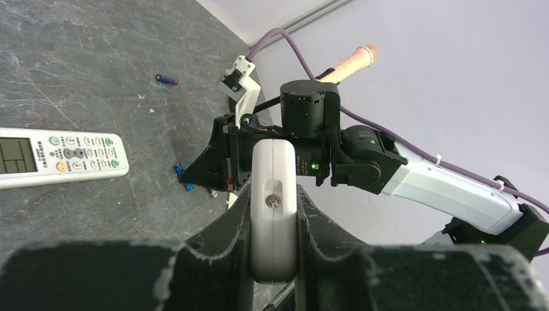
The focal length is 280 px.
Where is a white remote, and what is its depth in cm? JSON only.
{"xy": [46, 157], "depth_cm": 24.2}
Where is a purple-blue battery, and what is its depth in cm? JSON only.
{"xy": [162, 79], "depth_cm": 45.1}
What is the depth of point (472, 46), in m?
0.746
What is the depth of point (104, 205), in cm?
29.6
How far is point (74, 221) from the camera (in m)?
0.263
